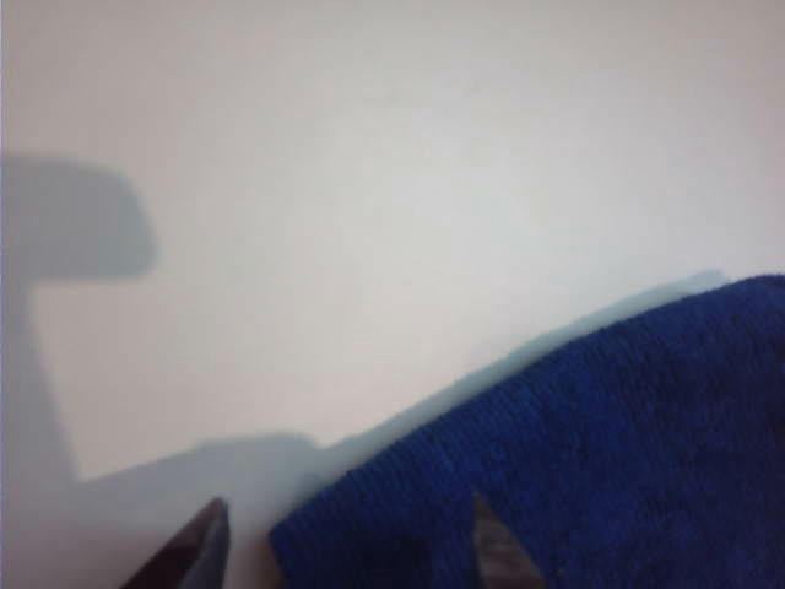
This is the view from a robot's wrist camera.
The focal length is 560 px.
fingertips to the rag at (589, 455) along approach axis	3.7 centimeters
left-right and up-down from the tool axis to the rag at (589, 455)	Right by 5.4 centimeters, down by 2.1 centimeters
